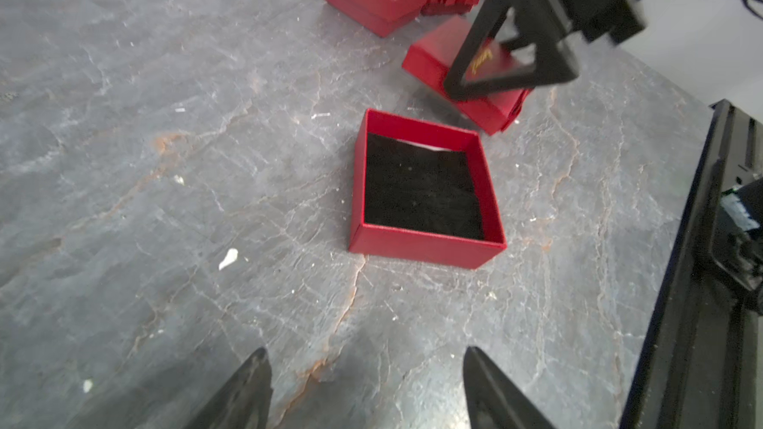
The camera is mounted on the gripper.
the red box at <392, 242> vs the red case at <493, 111> nearest fingers: the red box
